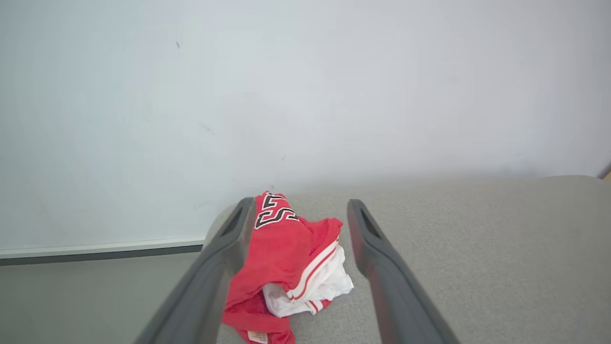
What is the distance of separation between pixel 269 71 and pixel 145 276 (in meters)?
0.69

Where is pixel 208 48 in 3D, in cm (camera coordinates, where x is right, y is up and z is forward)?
(-16.3, 24.0, 39.2)

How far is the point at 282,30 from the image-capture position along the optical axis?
383 mm

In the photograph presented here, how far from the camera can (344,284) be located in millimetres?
303

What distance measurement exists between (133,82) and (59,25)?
0.425ft

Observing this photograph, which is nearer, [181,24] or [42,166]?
[181,24]

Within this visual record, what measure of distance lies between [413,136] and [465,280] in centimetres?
32.1

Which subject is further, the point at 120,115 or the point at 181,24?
the point at 120,115

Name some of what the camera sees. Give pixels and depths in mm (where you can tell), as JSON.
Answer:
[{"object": "seat", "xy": [477, 249], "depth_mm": 368}, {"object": "clothing", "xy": [286, 249]}]

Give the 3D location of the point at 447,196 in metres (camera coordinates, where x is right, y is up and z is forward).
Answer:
(0.290, -0.014, 0.464)

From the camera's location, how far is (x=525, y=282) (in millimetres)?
320

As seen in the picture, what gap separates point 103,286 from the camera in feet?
2.18

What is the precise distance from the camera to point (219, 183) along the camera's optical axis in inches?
22.68

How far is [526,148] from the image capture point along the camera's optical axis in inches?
22.08

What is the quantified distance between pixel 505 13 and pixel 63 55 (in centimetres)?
76.3

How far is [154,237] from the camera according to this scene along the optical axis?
689 millimetres

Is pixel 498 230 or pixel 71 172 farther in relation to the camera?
pixel 71 172

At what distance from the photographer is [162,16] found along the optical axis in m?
0.36
